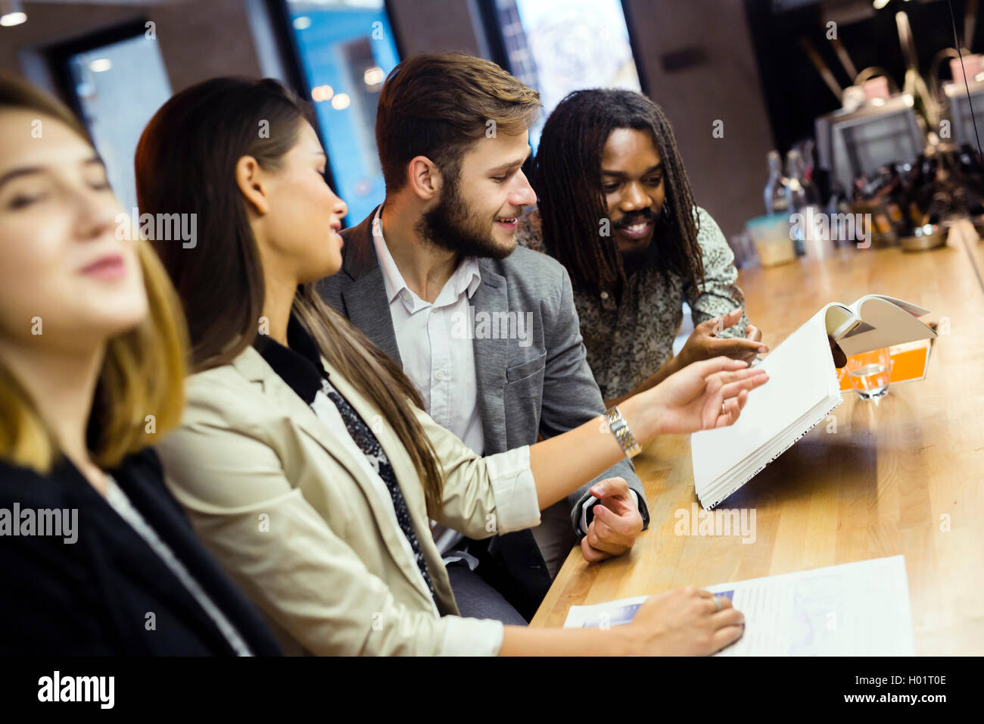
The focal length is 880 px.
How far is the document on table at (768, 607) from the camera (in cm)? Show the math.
Edges: (567, 611), (910, 609)
Actual size ~ 29.6 cm
Size in the image = sqrt((910 - 567)**2 + (611 - 609)**2) = 343 px
Distance = focal length * actual size / size in the image = 880 * 29.6 / 343 = 75.9 cm
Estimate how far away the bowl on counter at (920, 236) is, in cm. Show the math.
Edges: (899, 243), (948, 233)
Actual size ~ 11.5 cm
Size in the image = sqrt((948 - 899)**2 + (243 - 233)**2) = 50 px
Distance = focal length * actual size / size in the image = 880 * 11.5 / 50 = 202.4 cm
